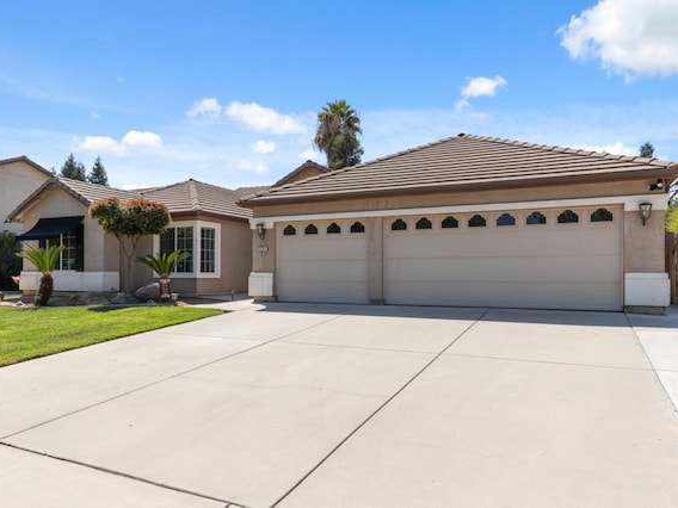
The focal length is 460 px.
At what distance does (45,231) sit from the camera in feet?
56.8

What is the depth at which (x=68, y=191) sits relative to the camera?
17224 millimetres

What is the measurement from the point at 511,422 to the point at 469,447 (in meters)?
0.71

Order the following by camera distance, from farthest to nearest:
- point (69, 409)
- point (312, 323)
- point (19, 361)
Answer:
point (312, 323)
point (19, 361)
point (69, 409)

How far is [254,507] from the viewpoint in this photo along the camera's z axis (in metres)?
2.97

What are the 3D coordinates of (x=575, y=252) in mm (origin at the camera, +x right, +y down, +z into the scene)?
(5632, -42, 10772)

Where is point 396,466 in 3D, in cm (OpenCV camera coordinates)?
(44, 160, 343)

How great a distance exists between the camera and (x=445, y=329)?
344 inches

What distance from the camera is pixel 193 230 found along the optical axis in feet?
54.7

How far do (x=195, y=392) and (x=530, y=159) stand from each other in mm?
10270

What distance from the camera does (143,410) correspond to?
481 cm

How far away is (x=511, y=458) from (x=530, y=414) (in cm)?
101

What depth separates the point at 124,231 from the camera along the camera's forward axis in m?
14.8

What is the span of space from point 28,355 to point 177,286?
9.55 metres

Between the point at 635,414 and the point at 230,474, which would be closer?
the point at 230,474

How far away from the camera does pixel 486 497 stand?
9.71 ft

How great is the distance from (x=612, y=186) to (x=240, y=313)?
9.43 m

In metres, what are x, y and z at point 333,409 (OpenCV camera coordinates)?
(-0.05, 1.59, 4.67)

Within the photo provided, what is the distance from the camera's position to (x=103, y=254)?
16.7 meters

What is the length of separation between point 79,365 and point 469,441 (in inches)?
229

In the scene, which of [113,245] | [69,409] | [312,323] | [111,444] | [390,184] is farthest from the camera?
[113,245]

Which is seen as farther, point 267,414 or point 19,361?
point 19,361

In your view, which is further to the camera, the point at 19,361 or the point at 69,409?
the point at 19,361
